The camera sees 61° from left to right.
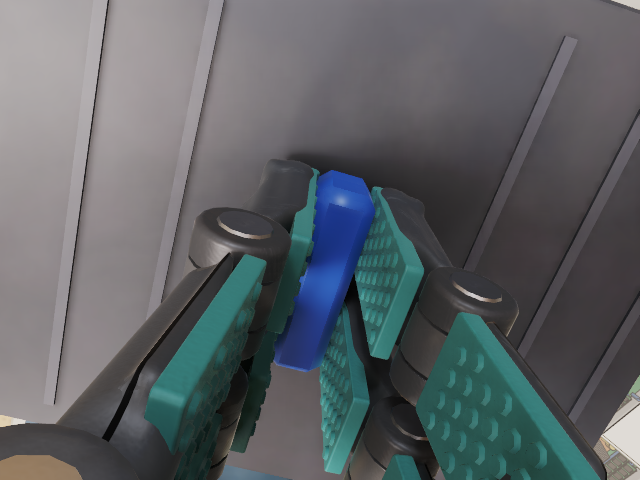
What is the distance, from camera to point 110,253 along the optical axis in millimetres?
146

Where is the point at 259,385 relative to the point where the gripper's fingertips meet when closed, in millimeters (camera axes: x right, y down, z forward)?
(-11, 15, -25)

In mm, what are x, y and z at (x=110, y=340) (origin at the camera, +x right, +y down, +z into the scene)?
(-61, 29, 157)

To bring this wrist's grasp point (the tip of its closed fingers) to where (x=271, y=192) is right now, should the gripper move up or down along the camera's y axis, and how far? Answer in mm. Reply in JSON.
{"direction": "up", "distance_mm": 23}

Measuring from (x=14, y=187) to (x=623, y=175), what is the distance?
0.512ft

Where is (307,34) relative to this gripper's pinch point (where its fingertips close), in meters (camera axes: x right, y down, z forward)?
(-0.002, -0.061, -0.003)

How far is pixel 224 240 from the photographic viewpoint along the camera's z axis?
0.264 feet

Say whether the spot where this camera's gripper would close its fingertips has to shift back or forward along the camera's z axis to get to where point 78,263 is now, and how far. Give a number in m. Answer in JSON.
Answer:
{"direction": "forward", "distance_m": 0.019}

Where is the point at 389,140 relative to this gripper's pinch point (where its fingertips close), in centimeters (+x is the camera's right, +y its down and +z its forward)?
(1.8, -3.8, 0.6)

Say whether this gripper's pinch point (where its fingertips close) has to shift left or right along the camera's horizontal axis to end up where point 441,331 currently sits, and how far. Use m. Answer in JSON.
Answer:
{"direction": "right", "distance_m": 0.020}

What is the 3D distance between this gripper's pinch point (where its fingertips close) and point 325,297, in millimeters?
2

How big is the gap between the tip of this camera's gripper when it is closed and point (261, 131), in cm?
4.3

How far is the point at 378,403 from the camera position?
105 millimetres

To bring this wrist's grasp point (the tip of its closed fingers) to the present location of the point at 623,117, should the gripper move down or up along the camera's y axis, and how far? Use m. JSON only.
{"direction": "up", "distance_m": 0.043}

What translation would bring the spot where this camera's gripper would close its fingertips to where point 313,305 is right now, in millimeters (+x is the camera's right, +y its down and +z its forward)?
(-1, 2, 1)

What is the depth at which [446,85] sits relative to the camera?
130mm

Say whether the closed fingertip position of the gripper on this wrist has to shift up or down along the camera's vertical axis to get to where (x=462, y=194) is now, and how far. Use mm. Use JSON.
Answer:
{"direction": "up", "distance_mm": 25}

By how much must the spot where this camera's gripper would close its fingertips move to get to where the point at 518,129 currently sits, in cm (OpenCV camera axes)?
(4.9, -4.0, 0.5)

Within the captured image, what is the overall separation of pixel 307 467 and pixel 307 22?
5.27 inches
